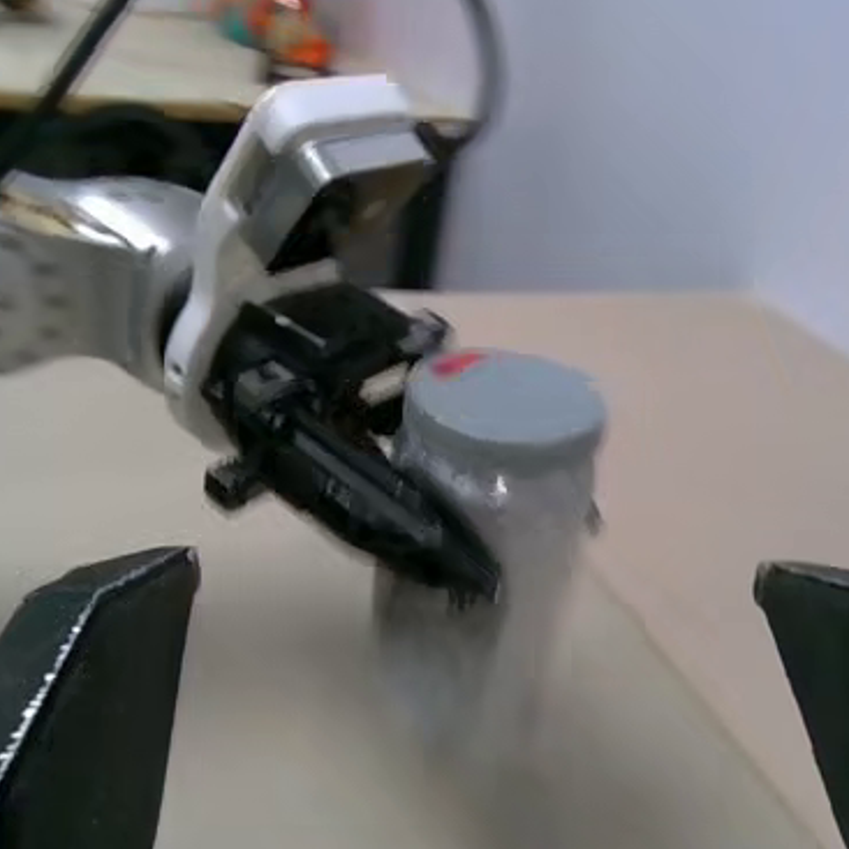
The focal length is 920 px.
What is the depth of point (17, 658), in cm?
6.9
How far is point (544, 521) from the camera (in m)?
0.236
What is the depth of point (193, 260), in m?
0.250
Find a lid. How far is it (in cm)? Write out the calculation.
Position in the image: (507, 410)
Endpoints: (405, 396), (604, 421)
Size in pixels = sqrt((604 - 405)**2 + (421 - 396)**2) = 201 px
Real size ~ 5.2 cm
Depth = focal length * real size / size in pixels = 920 * 5.2 / 201 = 23.8 cm
